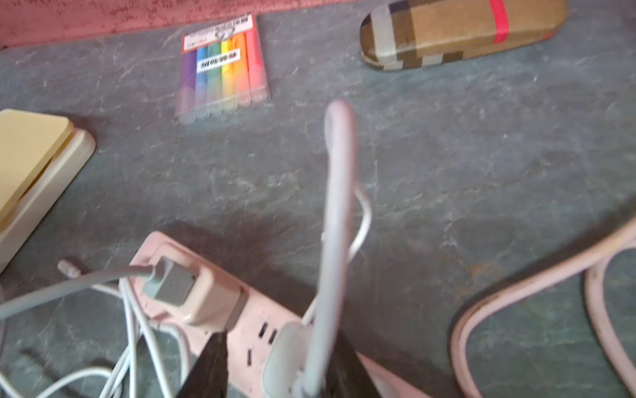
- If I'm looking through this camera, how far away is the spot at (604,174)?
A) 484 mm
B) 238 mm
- B
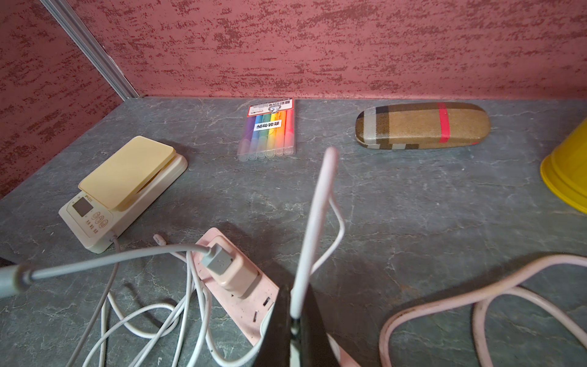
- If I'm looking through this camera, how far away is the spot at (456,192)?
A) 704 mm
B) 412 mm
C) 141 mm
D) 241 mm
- D
